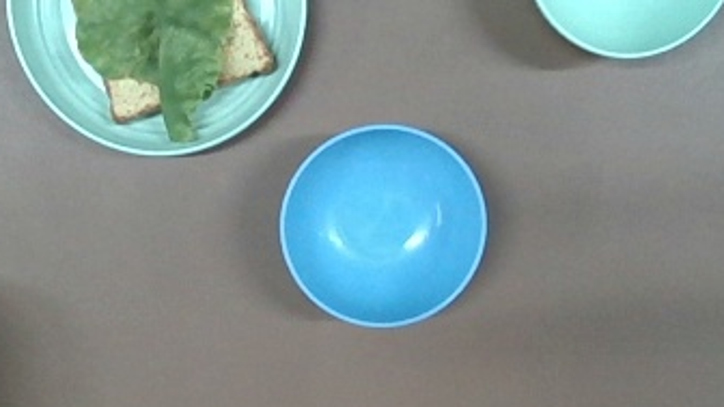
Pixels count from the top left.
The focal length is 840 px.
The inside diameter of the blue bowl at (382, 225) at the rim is 125 millimeters.
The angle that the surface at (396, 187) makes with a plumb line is 68°.
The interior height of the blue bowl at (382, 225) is 42 millimeters.
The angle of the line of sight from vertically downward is 7°.
